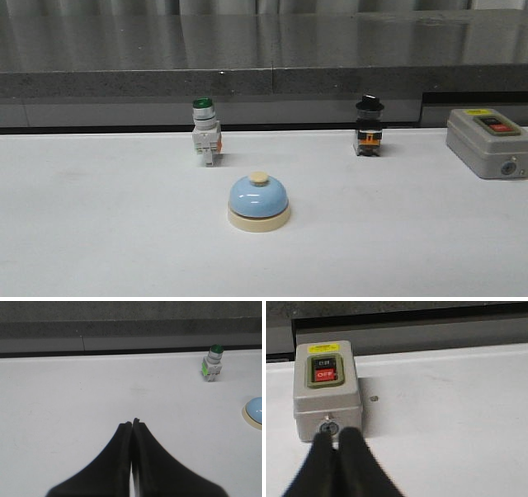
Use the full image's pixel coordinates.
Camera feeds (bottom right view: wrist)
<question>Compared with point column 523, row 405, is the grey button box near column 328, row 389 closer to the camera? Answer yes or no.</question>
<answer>Yes.</answer>
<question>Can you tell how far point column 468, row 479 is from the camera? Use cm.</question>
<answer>About 36.8cm.</answer>
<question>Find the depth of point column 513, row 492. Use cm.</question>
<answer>About 35.8cm.</answer>
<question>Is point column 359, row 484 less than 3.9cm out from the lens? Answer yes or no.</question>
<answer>No.</answer>
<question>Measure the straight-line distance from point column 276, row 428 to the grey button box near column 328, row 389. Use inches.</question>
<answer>About 2.9in.</answer>
